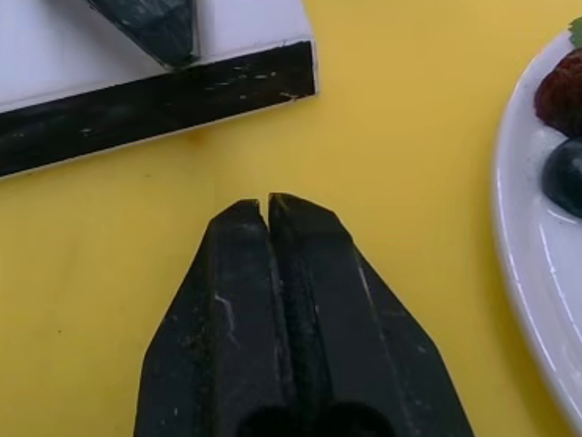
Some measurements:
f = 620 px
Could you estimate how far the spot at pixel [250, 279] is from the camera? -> approximately 0.074 metres
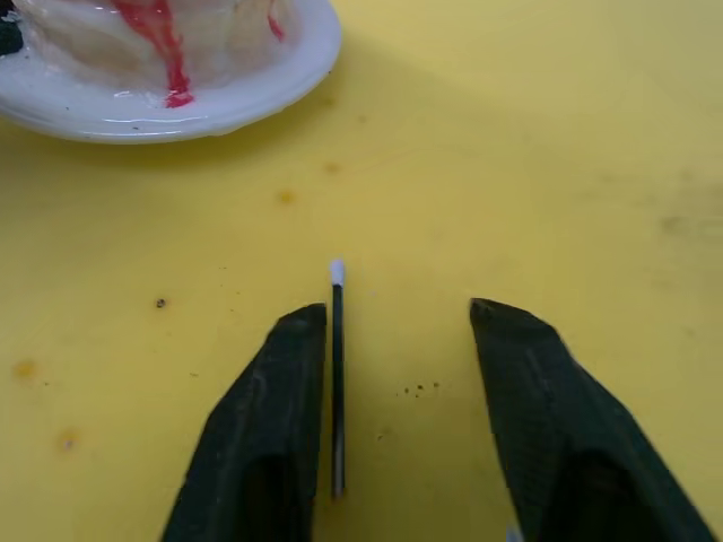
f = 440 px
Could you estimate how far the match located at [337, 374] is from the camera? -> approximately 0.099 metres
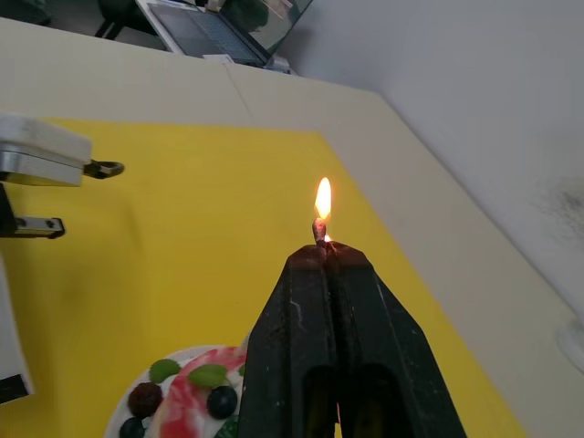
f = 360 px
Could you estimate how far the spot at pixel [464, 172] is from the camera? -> approximately 0.708 metres
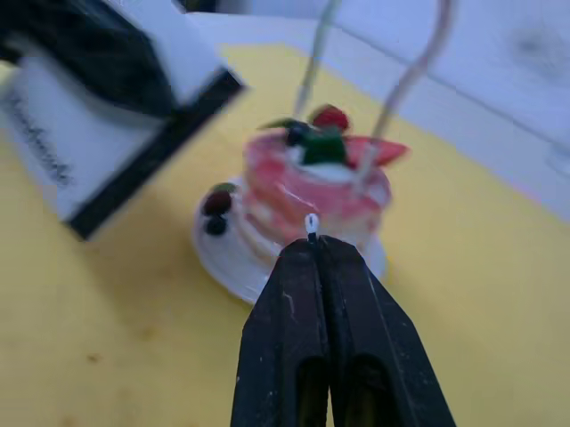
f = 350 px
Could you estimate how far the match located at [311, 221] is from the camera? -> approximately 0.108 metres
